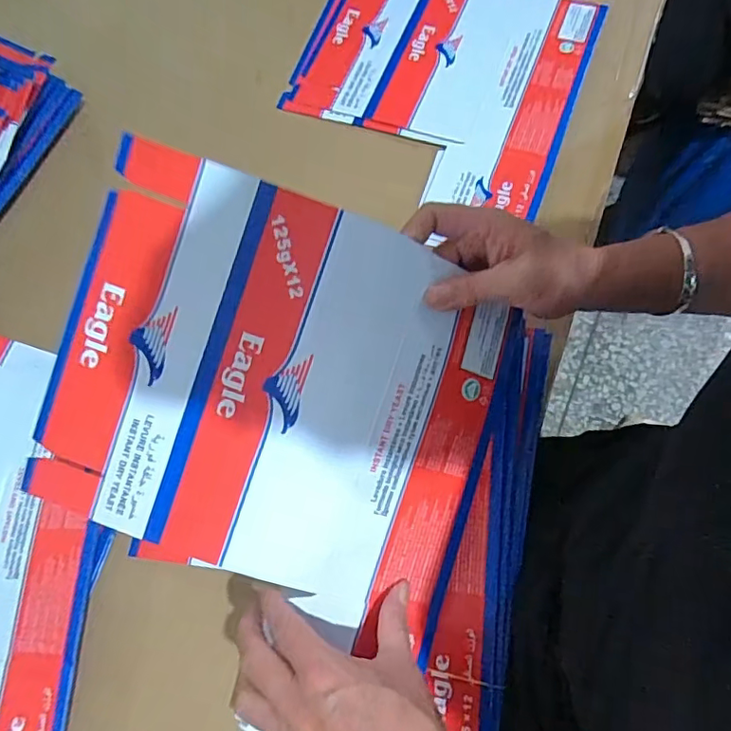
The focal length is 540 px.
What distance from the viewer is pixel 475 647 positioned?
14.35 inches

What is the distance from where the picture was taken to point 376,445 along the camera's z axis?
0.34 m

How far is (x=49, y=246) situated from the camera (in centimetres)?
60.4

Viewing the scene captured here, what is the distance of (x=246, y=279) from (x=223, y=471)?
121 mm

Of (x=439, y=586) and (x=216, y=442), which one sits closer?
(x=216, y=442)

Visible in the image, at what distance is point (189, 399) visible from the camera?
0.33 metres

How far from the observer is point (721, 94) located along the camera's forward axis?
798 mm

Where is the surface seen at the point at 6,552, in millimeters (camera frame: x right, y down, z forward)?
(-286, 149, 426)

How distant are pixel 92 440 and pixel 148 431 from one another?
3.8 cm

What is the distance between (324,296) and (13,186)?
420mm

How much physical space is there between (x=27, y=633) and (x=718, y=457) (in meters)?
0.51

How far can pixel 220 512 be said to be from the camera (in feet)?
1.11

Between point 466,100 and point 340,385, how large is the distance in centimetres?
39.7

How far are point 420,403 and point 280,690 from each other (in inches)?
7.33

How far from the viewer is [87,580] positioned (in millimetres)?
411

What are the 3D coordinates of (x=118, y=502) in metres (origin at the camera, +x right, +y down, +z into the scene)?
(-0.155, 0.086, 0.336)

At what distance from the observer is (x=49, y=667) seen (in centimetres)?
39.3

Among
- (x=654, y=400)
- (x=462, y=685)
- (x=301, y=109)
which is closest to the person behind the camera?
(x=462, y=685)

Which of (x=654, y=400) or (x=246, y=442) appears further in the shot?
(x=654, y=400)

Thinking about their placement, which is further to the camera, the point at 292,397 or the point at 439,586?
the point at 439,586

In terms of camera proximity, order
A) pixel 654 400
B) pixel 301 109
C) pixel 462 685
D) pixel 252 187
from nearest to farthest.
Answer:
pixel 252 187
pixel 462 685
pixel 301 109
pixel 654 400

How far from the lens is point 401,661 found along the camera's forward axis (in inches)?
12.14

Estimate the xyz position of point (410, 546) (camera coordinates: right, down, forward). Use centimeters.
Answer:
(3.0, 12.4, 36.1)
